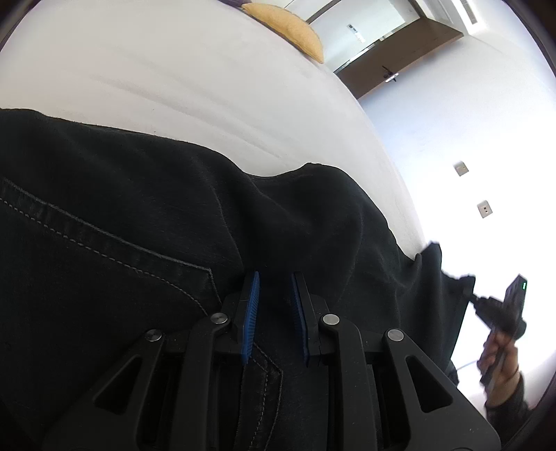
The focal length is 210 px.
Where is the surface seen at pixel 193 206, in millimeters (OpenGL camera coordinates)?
(-43, 11, -110)

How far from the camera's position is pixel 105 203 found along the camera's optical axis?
3.25 inches

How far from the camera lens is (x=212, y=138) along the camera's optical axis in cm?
15.1

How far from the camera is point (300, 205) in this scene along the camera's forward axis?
6.26 inches

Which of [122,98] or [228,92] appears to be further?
[228,92]

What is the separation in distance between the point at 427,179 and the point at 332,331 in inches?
78.69

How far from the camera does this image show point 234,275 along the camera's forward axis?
115 millimetres

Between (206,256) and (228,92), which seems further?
(228,92)

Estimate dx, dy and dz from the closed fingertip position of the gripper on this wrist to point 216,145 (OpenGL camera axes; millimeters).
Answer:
(-43, 97, -20)

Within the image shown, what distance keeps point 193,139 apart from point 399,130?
2.267 meters

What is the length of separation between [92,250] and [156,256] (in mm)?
35

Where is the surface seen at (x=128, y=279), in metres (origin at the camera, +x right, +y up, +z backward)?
(-0.070, -0.025, -0.085)

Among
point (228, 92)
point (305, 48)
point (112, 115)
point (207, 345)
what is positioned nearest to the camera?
point (207, 345)

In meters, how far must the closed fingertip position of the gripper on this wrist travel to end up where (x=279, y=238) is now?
0.029

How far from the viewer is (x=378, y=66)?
1932 mm

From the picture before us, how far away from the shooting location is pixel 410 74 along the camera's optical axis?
166.5 centimetres

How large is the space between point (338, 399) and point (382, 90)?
285.6cm

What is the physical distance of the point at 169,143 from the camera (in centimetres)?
11.5

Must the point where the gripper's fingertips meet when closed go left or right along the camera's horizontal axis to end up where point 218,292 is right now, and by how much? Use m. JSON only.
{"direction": "left", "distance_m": 0.029}

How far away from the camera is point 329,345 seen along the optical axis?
7.4 centimetres

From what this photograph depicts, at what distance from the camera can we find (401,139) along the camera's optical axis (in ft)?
5.623

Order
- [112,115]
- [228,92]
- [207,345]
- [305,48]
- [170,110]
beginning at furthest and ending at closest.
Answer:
[305,48]
[228,92]
[170,110]
[112,115]
[207,345]

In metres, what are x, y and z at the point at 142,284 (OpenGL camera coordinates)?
(-0.064, -0.027, -0.088)

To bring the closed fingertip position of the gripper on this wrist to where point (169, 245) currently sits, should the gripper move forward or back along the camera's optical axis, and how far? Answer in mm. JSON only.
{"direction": "back", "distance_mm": 31}

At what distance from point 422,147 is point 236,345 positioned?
2.187 metres

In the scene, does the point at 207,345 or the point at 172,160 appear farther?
the point at 172,160
